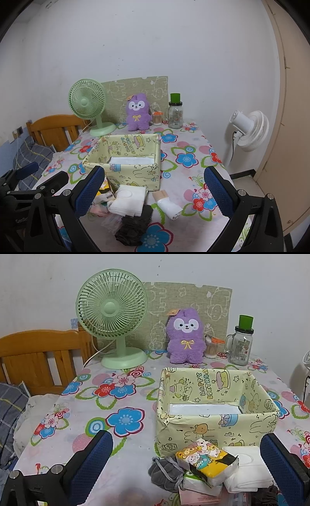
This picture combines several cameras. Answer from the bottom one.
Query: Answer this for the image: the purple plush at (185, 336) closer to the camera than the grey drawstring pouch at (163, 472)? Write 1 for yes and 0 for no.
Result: 0
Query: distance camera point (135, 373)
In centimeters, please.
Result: about 56 cm
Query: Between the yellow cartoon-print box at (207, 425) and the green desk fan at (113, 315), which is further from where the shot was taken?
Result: the green desk fan
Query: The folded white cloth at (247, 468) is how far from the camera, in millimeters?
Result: about 193 mm
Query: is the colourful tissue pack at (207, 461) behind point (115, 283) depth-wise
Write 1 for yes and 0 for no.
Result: 0
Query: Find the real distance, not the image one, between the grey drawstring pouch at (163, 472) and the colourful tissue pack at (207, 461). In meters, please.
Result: about 0.07 m
